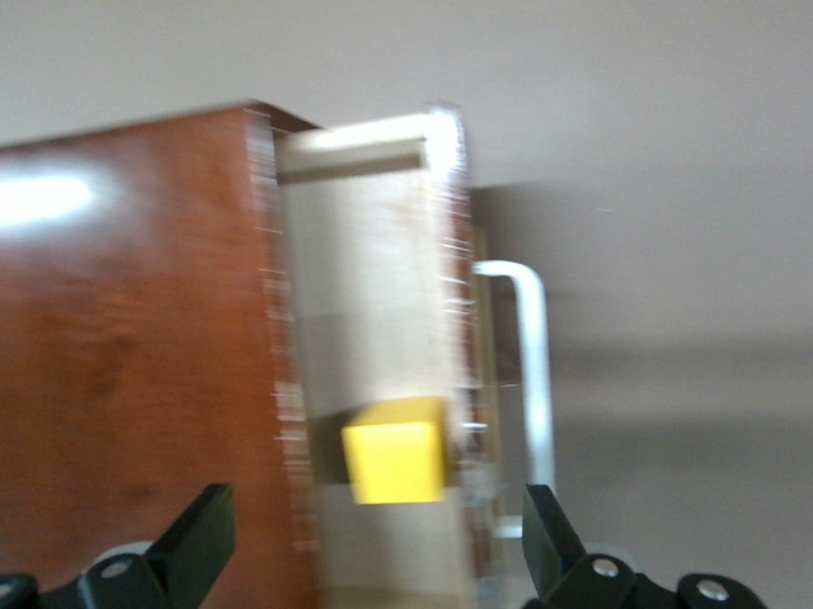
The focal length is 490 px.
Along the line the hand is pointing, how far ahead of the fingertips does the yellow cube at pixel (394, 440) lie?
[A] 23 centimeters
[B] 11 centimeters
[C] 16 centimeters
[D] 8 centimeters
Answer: [B]
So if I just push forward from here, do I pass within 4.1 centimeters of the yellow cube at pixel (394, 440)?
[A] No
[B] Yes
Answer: [B]
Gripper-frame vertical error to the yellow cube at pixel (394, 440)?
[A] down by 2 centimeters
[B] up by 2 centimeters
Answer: [A]
